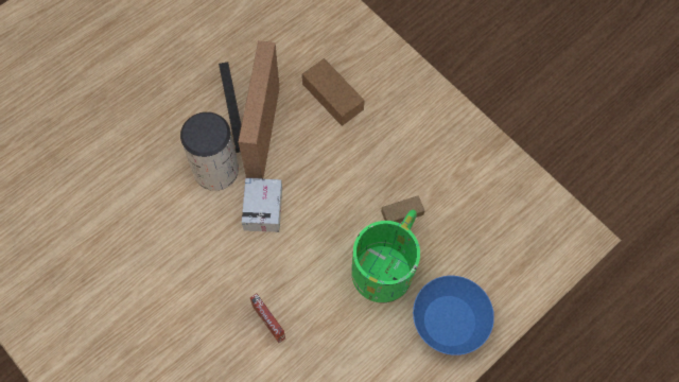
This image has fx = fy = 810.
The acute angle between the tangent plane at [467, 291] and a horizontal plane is 61°.
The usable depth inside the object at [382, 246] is 3.5 inches.
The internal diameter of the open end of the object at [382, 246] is 3.1 inches.
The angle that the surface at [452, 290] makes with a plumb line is 31°.
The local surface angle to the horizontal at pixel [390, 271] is 0°.
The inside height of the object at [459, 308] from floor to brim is 1.3 inches.
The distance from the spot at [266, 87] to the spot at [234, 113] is 4.9 inches.
